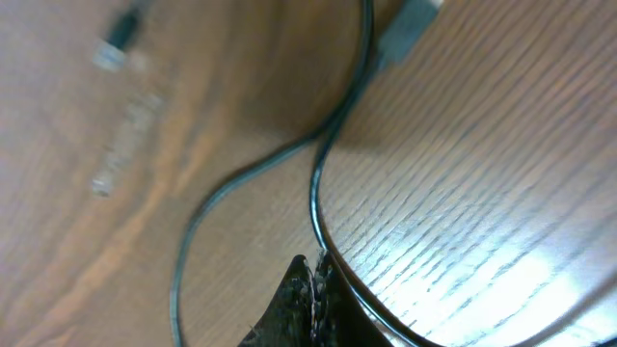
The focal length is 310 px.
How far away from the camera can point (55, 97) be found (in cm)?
19.3

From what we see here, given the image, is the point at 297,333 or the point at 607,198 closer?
the point at 297,333

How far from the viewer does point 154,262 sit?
0.20 meters

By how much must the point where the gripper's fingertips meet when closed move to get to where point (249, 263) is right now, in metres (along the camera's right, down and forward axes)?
(-0.032, 0.018, 0.084)

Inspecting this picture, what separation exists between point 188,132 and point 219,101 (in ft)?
0.09

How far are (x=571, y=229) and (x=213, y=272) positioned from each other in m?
0.18

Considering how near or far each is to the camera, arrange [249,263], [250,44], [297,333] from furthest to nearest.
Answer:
[249,263] > [250,44] > [297,333]

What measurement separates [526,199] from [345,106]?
0.295 ft

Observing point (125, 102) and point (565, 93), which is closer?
point (565, 93)

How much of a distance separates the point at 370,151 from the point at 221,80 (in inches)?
3.36

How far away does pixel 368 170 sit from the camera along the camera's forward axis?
0.15 metres

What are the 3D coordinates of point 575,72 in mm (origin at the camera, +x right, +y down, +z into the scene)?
(108, -40, 124)

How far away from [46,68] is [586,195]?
293 mm

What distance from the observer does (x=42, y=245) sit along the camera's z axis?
220 millimetres

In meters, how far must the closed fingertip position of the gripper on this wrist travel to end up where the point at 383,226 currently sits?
0.07

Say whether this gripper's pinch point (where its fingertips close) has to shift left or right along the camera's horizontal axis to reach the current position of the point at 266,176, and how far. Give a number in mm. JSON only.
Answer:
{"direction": "left", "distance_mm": 20}

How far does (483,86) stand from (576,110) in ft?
0.12

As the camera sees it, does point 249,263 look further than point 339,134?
Yes

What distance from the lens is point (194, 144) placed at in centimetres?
17.4

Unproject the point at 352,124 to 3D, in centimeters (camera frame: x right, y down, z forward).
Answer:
(2.2, -2.3, 15.0)

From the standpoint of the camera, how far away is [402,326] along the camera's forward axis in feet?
0.53

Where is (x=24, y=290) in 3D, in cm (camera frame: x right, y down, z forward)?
(-21.1, 8.9, 23.3)

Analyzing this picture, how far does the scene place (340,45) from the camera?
0.475 feet

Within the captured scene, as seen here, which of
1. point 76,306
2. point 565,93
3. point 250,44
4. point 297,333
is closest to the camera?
point 297,333

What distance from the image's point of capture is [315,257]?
0.17 meters

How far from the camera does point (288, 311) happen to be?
0.220 feet

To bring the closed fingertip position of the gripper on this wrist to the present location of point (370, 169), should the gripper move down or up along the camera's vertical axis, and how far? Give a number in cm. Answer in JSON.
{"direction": "up", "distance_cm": 3.6}
